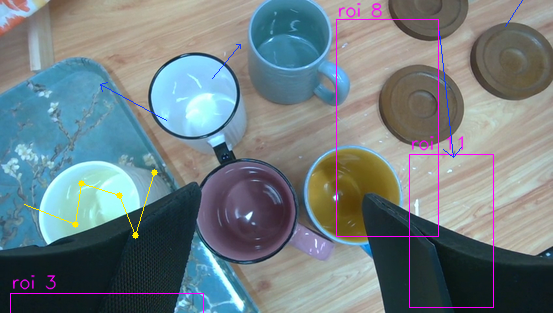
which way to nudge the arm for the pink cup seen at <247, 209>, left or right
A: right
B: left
B

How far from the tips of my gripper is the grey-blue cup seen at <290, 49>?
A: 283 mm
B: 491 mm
A

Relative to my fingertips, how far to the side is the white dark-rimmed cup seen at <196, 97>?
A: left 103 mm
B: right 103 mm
A

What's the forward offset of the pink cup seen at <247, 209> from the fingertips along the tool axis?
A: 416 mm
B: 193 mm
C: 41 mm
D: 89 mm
D

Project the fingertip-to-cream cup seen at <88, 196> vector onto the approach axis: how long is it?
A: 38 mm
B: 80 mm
B

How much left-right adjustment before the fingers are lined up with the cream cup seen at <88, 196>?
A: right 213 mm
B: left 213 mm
B

